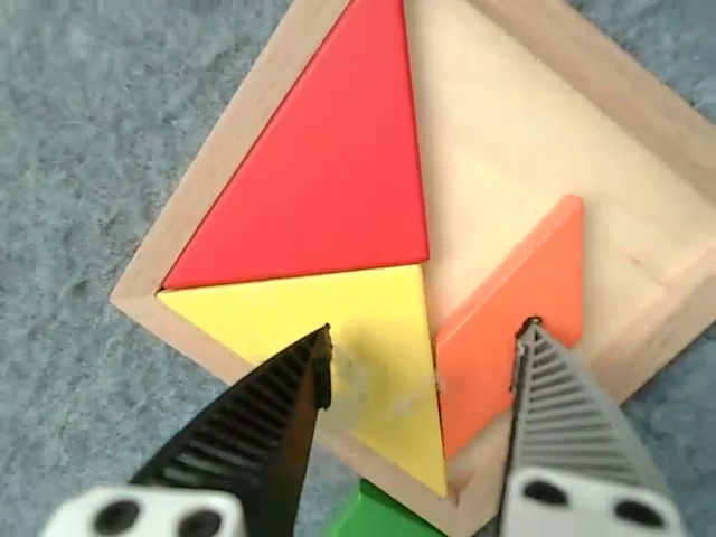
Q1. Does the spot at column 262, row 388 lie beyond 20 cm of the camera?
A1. No.

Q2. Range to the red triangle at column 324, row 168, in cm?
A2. Depth: 11.7 cm.

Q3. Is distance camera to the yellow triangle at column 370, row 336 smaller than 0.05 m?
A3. No.

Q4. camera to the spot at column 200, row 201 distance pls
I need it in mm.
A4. It's about 122 mm away.

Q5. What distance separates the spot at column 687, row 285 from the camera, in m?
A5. Roughly 0.120 m.

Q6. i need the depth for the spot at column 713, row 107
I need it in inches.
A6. About 4.4 in.

